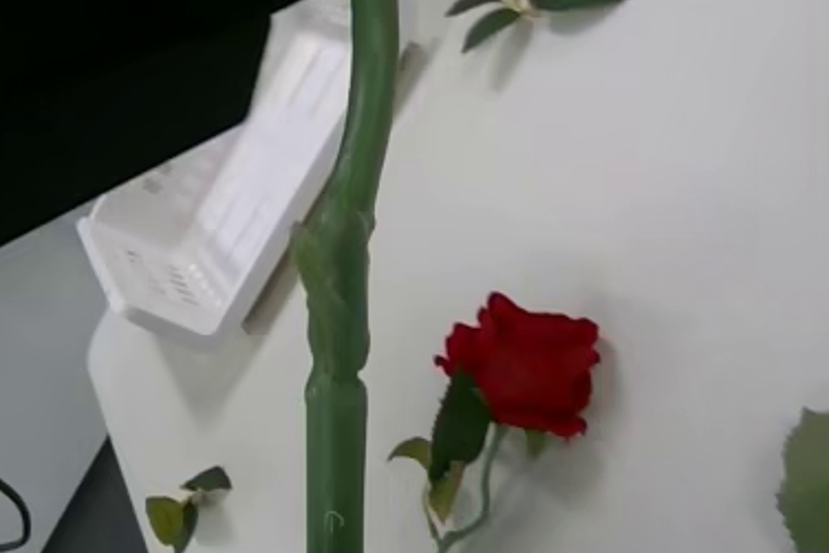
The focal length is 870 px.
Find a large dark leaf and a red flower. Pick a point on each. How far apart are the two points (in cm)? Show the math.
Large dark leaf: at (464, 424), depth ≈ 44.1 cm
Red flower: at (519, 366), depth ≈ 44.1 cm
Gap in the image plane ≈ 4.0 cm
Depth gap = 44.1 - 44.1 = 0.0 cm
Distance = √(gap in the image plane² + depth gap²) = √(4.0² + 0.0²) = 4.0 cm
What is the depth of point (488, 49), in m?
0.672
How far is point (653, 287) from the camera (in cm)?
46.1
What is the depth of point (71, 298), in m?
2.580
